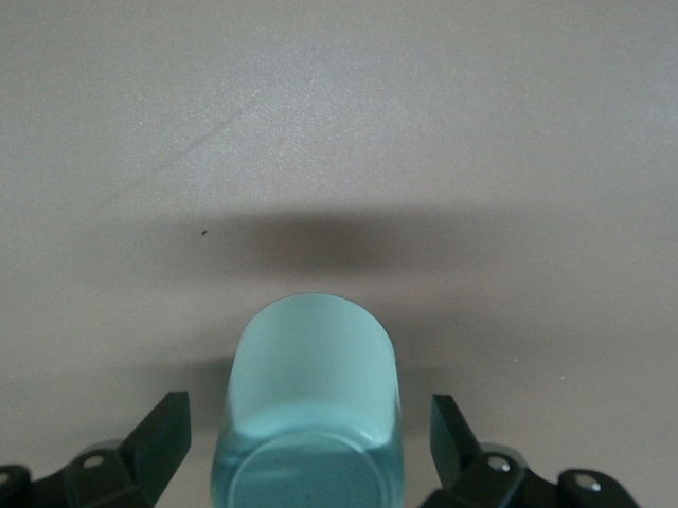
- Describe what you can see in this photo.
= A light blue, slightly see-through cup is on a plain greyish surface, between two black gripper fingers at the bottom of the view. Soft dark shadows fall across the surface, which has a few tiny specks and a faint patch of shine near the top.
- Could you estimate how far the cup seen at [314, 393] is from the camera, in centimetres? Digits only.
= 12.1
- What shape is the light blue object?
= Roughly cylindrical, with rounded edges
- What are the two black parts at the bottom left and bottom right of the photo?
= The gripper's fingers
